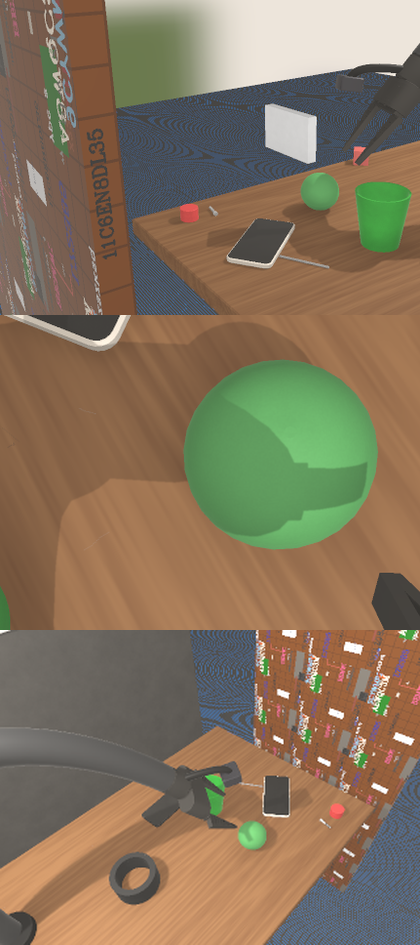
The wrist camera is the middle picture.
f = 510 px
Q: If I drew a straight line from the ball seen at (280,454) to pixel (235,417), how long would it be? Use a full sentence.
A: As the crow flies, the ball seen at (280,454) to pixel (235,417) is 0.7 inches.
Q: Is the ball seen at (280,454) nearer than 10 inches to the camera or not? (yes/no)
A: yes
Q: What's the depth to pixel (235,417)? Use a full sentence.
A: Along the camera's viewing axis, pixel (235,417) is 6.2 inches out.
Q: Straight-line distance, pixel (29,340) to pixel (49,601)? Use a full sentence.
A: In the real scene, pixel (29,340) and pixel (49,601) are separated by 4.7 inches, point to point.
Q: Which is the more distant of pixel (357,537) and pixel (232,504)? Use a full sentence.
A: For pixel (357,537) versus pixel (232,504), the deeper object is pixel (357,537).
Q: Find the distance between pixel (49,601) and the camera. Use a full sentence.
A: In this image, the depth of pixel (49,601) is roughly 8.2 inches.
